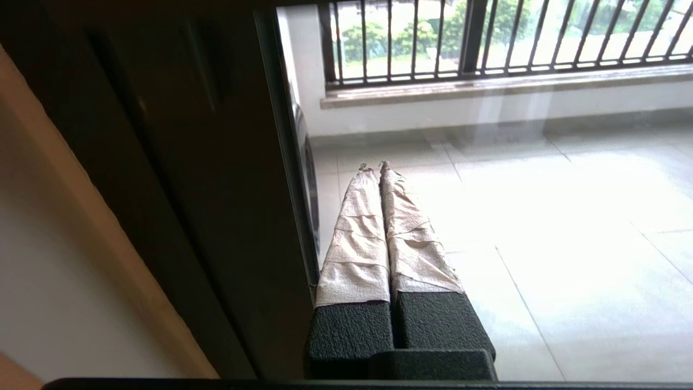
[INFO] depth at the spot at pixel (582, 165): 1.93 metres
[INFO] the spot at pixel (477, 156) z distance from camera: 2.02 metres
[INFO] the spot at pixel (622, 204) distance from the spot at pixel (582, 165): 0.32 metres
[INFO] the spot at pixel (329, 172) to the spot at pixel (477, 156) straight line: 0.85 metres
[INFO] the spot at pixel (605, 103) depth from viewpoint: 2.11 metres
